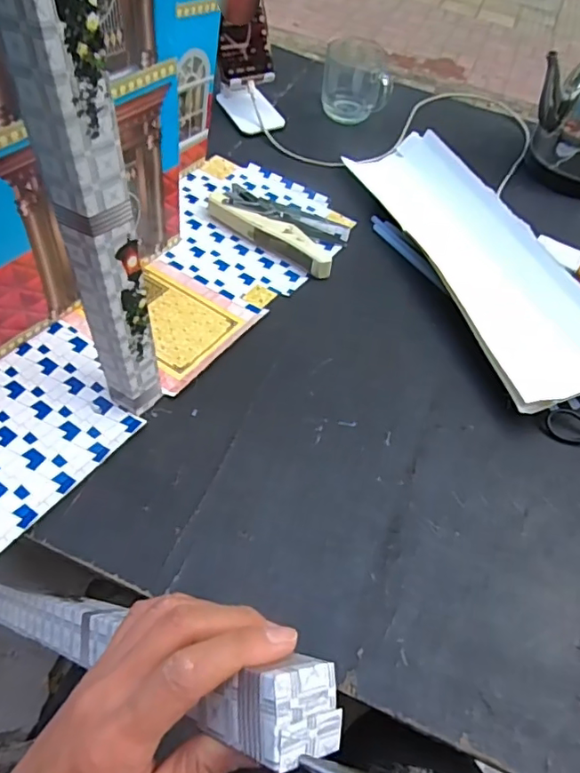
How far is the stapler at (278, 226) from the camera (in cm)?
60.4
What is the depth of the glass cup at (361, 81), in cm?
74.5
